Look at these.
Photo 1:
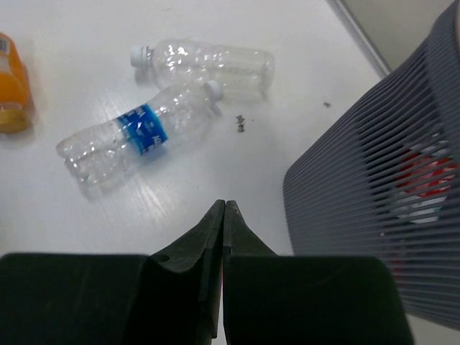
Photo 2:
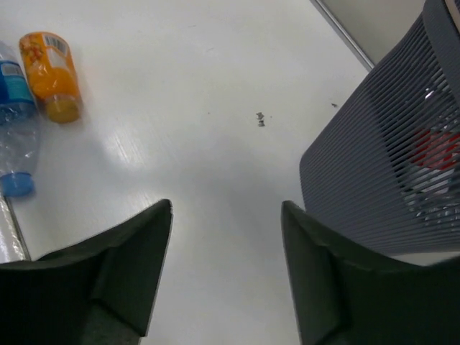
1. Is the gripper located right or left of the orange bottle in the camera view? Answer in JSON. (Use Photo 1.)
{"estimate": "right"}
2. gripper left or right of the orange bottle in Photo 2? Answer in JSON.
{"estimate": "right"}
